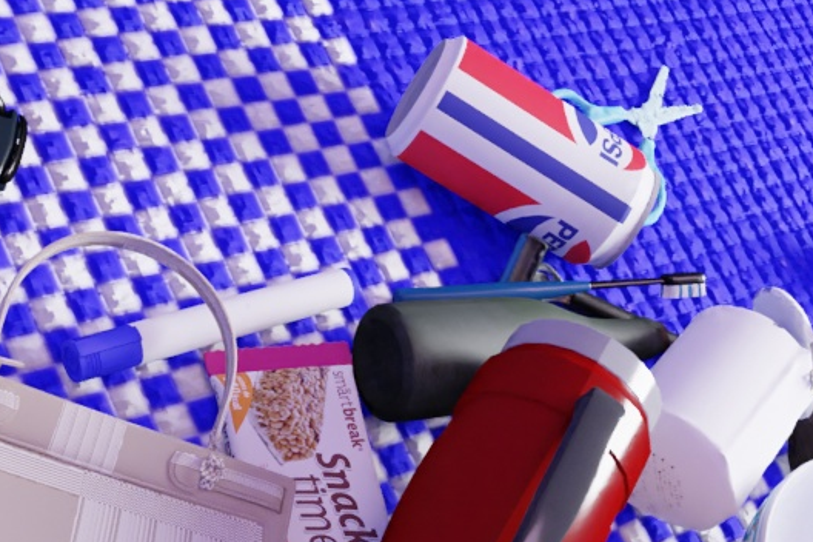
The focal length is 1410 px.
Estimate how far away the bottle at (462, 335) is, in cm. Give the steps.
Opposite edges: (352, 367), (669, 335)
Real size ≈ 15.6 cm
Size in pixels = √((669 - 352)² + (367 - 335)²) = 319 px
Distance from the camera = focal length · real size / size in pixels = 1410 · 15.6 / 319 = 69.0 cm
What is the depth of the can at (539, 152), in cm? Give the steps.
Opposite edges: (410, 83), (644, 226)
Real size ≈ 14.3 cm
Size in pixels = √((644 - 410)² + (226 - 83)²) = 274 px
Distance from the camera = focal length · real size / size in pixels = 1410 · 14.3 / 274 = 73.6 cm
